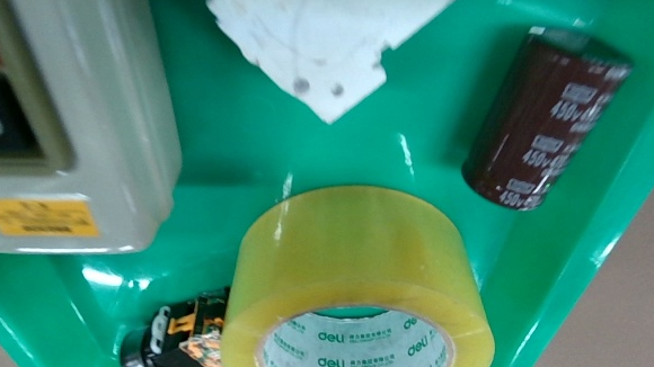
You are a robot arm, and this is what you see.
Which way would a fan aimed from the tape at (x=358, y=292) at the dark capacitor at (x=546, y=122) push the air, left or right as seen by the camera? Return JSON. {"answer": "right"}
A mislabeled point sits on the dark capacitor at (x=546, y=122) although it was supposed to mark the white breaker at (x=319, y=10). Is the mistake an offset to the right or left? Return JSON. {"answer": "right"}
